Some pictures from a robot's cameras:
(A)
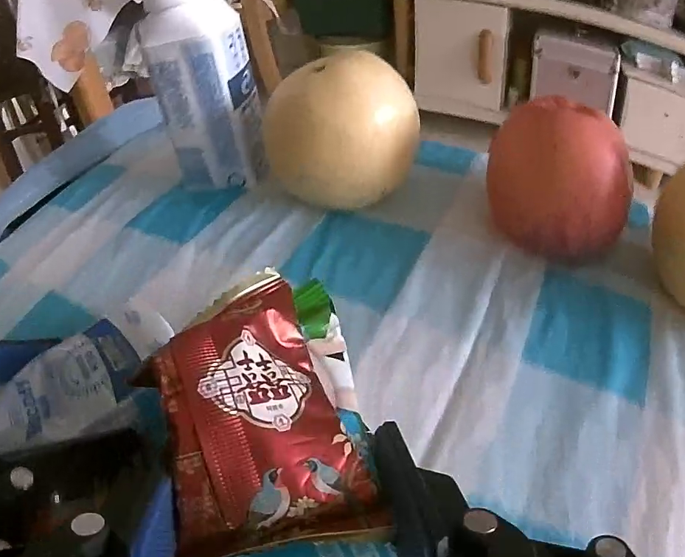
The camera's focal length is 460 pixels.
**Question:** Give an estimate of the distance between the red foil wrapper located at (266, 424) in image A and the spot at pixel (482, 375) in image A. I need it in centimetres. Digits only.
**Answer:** 9.1

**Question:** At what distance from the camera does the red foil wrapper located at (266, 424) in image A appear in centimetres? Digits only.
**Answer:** 9.5

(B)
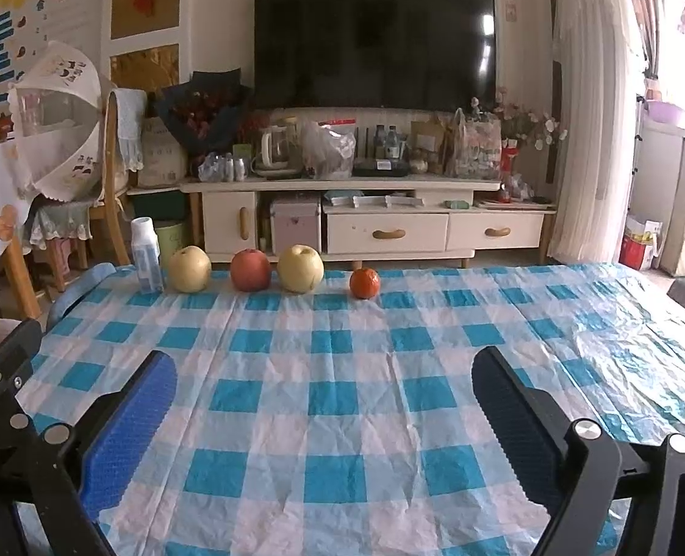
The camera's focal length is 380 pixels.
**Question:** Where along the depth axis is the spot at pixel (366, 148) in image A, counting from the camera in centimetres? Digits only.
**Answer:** 19.7

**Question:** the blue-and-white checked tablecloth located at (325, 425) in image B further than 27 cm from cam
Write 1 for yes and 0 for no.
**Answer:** 1

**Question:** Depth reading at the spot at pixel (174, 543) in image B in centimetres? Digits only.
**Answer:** 23.1

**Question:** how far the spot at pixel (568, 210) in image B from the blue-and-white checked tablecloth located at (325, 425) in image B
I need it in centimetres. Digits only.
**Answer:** 175.9

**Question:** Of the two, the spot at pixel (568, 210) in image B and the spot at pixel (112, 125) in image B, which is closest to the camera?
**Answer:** spot at pixel (112, 125) in image B

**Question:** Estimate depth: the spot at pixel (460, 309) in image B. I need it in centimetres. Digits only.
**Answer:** 59.5

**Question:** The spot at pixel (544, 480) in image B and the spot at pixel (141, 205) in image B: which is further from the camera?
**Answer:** spot at pixel (141, 205) in image B

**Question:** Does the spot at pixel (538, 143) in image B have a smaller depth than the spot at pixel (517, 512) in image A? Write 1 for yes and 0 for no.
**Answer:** 0

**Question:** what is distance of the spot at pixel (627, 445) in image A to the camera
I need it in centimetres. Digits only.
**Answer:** 12.9

